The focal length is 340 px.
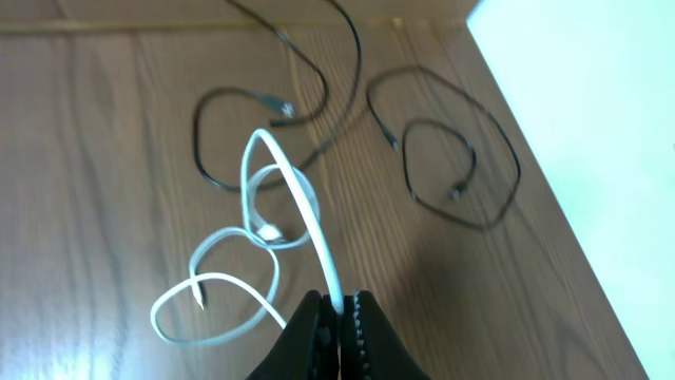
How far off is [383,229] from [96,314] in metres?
0.311

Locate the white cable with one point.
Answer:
(306, 201)

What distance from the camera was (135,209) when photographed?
36.0cm

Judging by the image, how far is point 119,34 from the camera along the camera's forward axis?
16.91 inches

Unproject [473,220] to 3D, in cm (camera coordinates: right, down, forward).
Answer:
(18.3, 4.0, 46.9)

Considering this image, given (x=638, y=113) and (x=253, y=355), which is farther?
(x=638, y=113)

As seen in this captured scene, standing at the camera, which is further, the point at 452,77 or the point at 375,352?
the point at 452,77

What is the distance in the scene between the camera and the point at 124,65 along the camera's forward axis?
416mm

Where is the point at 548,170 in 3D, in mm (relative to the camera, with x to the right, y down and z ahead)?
(323, -31, 526)

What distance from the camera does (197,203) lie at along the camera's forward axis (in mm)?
380

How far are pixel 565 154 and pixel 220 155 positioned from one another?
1.576 feet

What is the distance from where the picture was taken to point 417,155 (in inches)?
19.07

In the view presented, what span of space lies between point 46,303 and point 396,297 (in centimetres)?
34.7

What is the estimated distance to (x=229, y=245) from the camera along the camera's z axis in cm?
37.3

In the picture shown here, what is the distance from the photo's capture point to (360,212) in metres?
0.429

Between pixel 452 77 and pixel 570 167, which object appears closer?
pixel 570 167

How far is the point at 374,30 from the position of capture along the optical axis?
553 millimetres

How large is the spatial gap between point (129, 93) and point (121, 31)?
9.5cm
